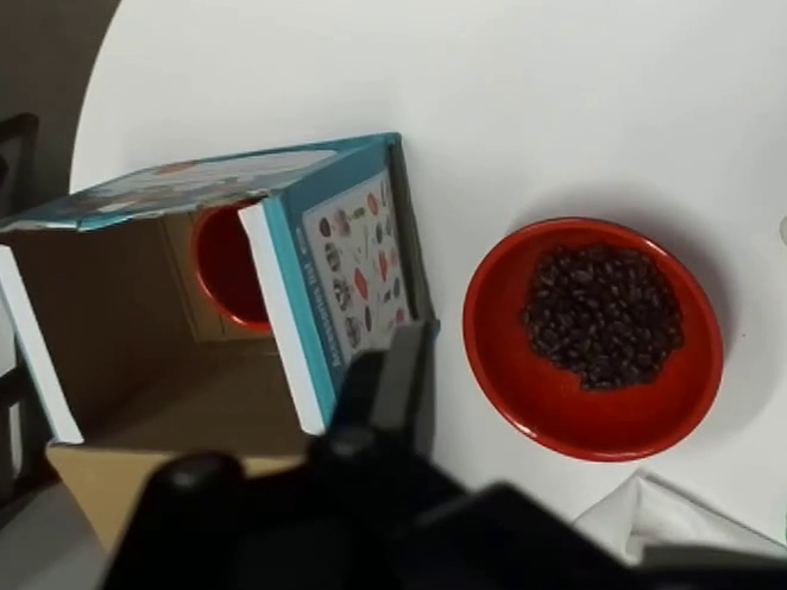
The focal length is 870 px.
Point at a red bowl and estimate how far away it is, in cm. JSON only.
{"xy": [628, 422], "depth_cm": 57.2}
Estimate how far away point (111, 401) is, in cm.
61.6
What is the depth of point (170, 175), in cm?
61.8
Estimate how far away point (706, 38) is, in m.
0.506
